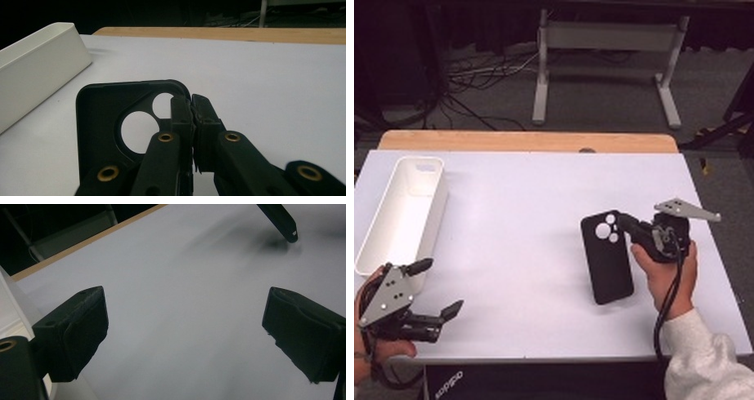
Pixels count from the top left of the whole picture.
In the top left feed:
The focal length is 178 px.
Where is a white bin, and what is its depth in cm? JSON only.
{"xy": [36, 64], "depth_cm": 33.4}
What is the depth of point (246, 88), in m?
0.272
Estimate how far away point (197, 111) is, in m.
0.090
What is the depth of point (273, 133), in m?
0.211
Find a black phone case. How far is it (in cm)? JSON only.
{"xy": [110, 123], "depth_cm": 12.4}
